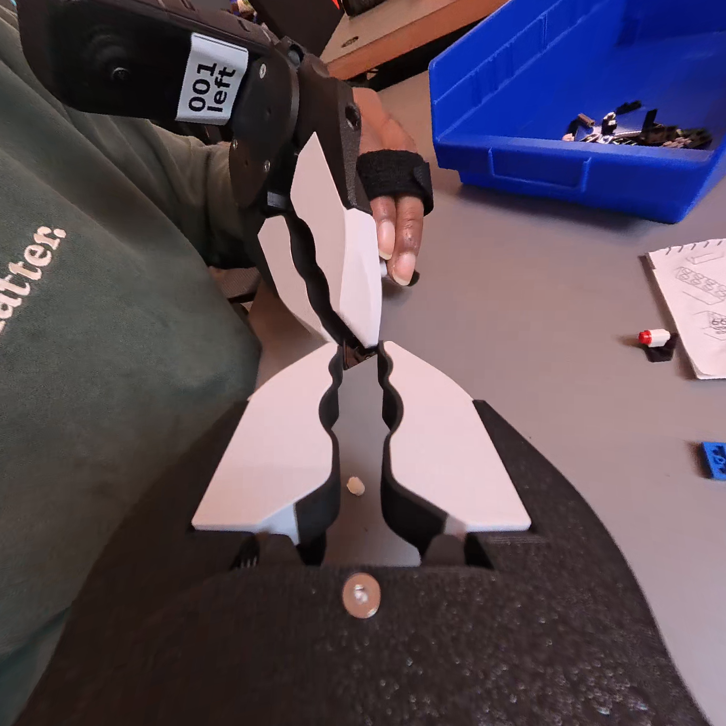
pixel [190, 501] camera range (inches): 2.6
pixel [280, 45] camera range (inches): 5.7
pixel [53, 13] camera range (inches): 4.1
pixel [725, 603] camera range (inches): 4.8
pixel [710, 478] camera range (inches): 5.6
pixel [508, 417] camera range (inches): 7.4
